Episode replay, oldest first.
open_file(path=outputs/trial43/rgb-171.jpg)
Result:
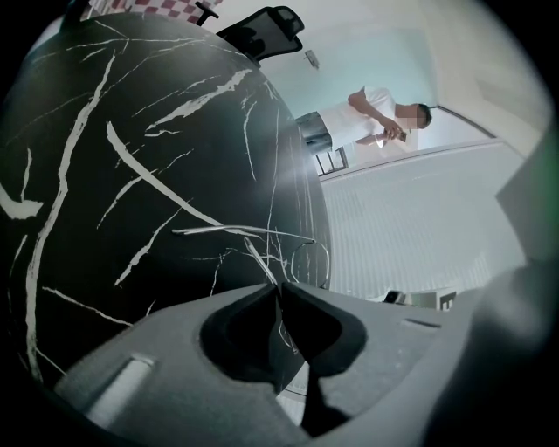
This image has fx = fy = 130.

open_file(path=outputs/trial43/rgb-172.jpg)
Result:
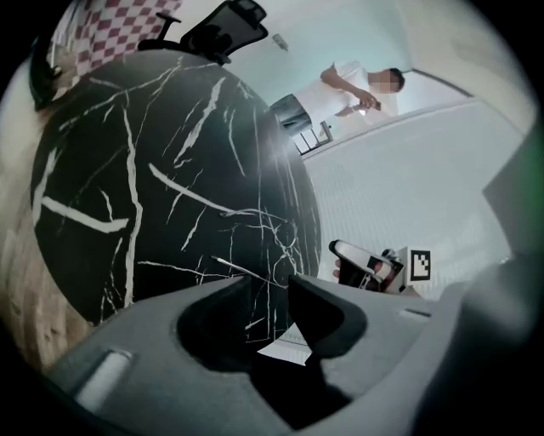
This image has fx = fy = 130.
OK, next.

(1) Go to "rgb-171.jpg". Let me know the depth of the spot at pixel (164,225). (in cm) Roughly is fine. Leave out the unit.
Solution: 8
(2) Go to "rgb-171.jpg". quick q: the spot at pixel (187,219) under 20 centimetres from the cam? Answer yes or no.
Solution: Yes.
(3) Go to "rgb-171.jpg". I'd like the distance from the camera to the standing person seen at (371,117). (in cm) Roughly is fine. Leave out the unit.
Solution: 70
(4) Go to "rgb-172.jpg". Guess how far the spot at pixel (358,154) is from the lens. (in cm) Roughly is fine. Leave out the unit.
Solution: 66
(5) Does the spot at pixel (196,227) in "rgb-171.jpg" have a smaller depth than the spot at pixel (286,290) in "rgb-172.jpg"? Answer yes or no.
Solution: Yes.
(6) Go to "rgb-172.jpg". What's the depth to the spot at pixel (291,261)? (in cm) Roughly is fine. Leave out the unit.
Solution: 30
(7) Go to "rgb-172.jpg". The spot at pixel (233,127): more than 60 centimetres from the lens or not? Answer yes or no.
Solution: No.
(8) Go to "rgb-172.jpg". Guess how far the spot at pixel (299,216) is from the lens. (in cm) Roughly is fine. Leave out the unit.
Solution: 41
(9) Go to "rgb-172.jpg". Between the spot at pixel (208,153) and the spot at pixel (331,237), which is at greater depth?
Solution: spot at pixel (331,237)
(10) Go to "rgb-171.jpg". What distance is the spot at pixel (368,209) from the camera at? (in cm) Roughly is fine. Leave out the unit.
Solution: 61
